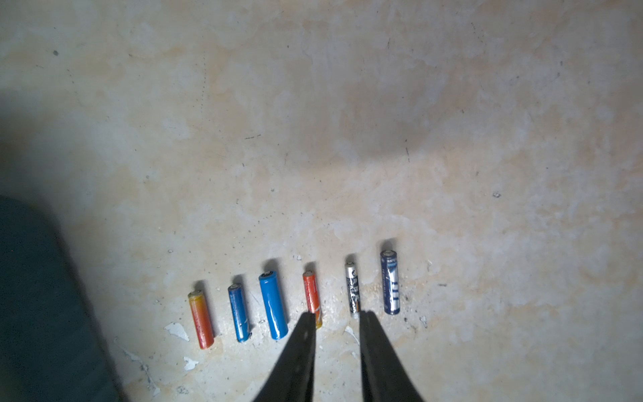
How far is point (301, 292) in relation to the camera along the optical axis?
19.0 cm

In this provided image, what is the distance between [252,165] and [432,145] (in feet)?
0.485

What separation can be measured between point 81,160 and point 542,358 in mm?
425

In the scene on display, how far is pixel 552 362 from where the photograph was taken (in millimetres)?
214

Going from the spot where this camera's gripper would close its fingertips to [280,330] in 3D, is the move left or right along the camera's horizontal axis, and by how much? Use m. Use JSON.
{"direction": "left", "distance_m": 0.038}

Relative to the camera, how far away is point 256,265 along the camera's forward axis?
7.30 inches

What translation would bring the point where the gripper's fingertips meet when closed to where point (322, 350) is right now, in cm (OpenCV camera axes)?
(-0.5, 7.4, 10.1)

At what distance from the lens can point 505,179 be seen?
0.194 m

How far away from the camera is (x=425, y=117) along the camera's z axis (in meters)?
0.184

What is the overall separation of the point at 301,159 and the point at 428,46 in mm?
131

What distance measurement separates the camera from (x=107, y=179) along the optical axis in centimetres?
17.1

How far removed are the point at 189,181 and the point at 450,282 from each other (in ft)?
0.763

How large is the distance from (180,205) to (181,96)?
0.077m

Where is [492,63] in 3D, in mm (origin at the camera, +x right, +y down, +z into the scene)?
(134, -102, 184)

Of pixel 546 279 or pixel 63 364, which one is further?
pixel 546 279

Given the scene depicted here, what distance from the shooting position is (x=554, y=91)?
0.190m

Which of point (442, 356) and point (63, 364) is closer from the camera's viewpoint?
point (63, 364)

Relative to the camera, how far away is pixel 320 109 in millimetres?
178

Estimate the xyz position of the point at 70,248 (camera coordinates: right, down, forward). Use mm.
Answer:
(-198, 37, 173)

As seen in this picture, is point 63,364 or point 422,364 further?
point 422,364

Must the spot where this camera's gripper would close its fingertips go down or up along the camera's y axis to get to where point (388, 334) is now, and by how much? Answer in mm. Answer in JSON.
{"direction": "down", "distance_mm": 62}

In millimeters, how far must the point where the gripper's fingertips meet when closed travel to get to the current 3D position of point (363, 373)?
22

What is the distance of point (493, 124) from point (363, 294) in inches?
6.80

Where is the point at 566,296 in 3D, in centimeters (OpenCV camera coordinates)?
(22.2, 8.6, 20.9)

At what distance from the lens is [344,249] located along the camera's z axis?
0.621ft
